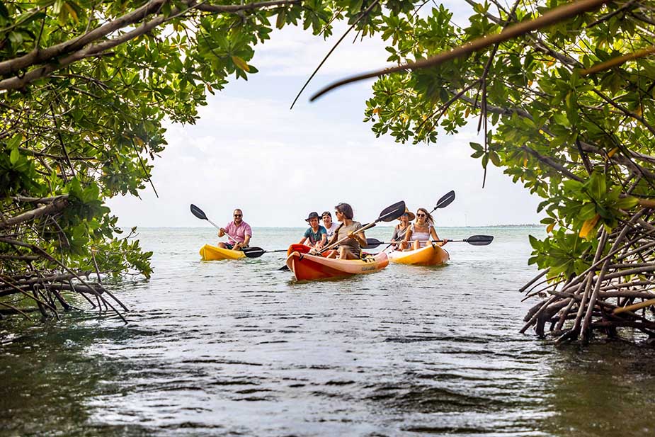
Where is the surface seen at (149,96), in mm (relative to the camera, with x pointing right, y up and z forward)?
(-1820, 1247, 6305)

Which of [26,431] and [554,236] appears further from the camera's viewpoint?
[554,236]

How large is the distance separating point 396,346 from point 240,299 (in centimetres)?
442

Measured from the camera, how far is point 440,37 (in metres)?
5.57

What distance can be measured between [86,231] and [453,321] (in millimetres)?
4178

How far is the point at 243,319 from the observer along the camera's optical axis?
7578 millimetres

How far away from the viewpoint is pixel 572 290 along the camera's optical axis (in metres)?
5.65

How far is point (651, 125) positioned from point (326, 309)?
14.9 ft

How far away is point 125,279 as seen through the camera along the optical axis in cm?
1330

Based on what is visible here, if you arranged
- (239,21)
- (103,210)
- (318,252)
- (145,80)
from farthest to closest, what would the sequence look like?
(318,252) → (145,80) → (103,210) → (239,21)

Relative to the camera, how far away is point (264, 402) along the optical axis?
390 centimetres

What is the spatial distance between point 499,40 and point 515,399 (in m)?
3.57

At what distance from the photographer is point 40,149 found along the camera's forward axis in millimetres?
8359

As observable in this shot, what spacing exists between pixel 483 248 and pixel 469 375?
92.8 feet

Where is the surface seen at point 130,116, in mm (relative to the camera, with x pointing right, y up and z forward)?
(-1960, 1015, 6129)

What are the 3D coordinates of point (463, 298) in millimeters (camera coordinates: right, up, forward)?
(2151, -1266, 9742)

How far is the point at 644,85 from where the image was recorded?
4.63 metres

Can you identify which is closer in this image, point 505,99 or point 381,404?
point 381,404

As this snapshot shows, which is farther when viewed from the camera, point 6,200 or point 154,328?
point 154,328

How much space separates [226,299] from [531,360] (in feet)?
18.4

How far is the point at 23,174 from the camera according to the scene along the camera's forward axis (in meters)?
5.03

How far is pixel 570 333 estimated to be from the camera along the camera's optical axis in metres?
5.47

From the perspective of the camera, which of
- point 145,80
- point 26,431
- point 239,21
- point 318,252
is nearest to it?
point 26,431
